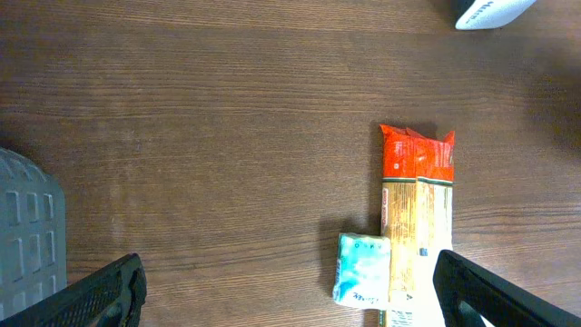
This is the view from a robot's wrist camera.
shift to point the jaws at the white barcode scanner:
24.6cm to the right and 8.1cm up
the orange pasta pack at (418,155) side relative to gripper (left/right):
right
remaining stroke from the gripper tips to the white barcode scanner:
34.8cm
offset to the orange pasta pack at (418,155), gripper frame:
14.4cm to the right, 6.6cm down and 23.3cm forward
